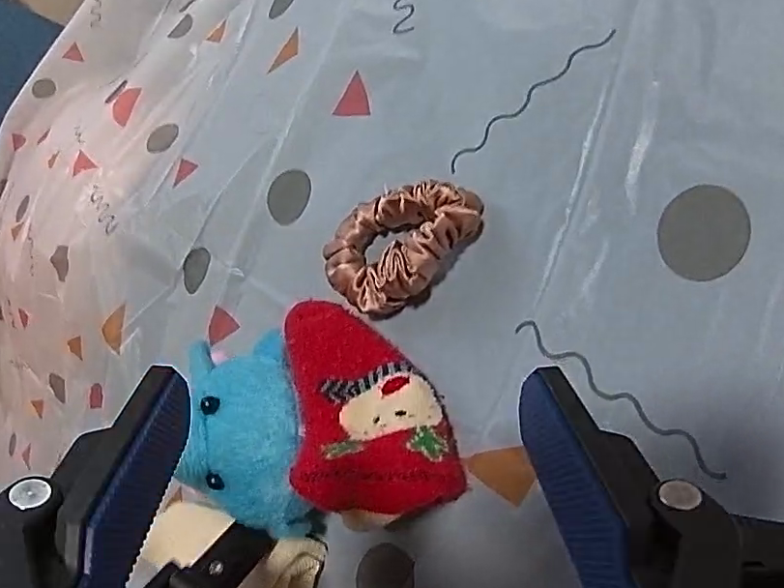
Operator: If a printed copy of the photo were rotated by 180 degrees twice, where would the light-blue patterned cloth at x=754, y=22 be, left or right?
Robot: Right.
Operator: If this photo were mirrored left to right, would the part of the light-blue patterned cloth at x=754, y=22 end up on the left half?
Robot: Yes.
